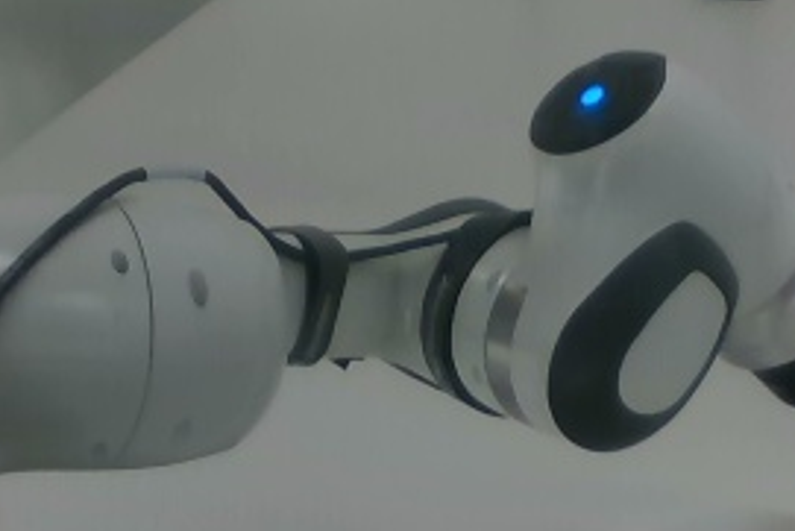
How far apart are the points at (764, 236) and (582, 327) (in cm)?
11.3
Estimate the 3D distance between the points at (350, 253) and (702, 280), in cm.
16.6
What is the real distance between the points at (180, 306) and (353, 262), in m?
0.20
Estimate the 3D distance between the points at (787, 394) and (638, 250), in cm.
17.7
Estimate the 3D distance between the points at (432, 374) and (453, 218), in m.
0.08
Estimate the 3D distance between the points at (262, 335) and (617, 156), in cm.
20.1
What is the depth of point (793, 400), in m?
0.93
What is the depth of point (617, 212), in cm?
79.7
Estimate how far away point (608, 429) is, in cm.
81.2
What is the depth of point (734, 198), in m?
0.82
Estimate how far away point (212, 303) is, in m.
0.67
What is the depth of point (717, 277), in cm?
81.1
